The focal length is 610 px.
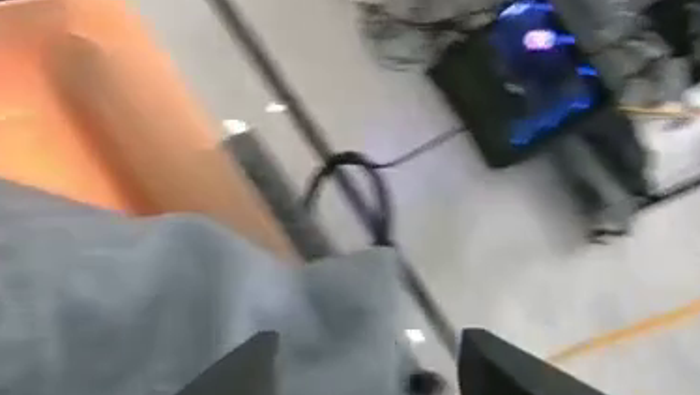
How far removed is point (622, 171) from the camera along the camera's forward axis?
256.3cm

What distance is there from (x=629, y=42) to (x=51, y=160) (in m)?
2.37

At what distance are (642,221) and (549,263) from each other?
98.3 cm

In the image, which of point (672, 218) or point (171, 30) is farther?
point (672, 218)

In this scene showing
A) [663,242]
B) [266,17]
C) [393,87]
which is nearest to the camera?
[266,17]

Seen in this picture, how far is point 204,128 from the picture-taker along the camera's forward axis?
231 mm

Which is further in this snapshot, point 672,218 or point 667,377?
point 672,218

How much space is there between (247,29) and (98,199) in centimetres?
156.4

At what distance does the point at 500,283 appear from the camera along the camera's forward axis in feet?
6.66

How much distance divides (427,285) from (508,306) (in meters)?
0.38

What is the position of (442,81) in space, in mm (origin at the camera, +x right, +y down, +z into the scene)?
(330, -416, 2274)

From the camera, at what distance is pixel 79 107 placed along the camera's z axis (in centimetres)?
24.8

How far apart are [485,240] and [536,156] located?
39.4cm

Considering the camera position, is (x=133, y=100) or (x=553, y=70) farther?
(x=553, y=70)

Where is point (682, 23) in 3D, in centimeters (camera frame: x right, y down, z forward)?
(120.6, -62.9, 235.2)

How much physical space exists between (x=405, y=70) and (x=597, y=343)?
121.3 centimetres

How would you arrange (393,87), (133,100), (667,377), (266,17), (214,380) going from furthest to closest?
(667,377) > (393,87) > (266,17) > (133,100) > (214,380)

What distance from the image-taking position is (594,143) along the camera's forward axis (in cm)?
250.3

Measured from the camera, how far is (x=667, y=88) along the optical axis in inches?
99.53

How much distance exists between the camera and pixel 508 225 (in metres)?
2.21

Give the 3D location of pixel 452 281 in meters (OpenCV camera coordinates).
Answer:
(0.308, 0.260, 1.863)

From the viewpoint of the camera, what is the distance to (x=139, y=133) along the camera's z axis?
23.6cm

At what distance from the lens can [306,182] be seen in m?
1.63
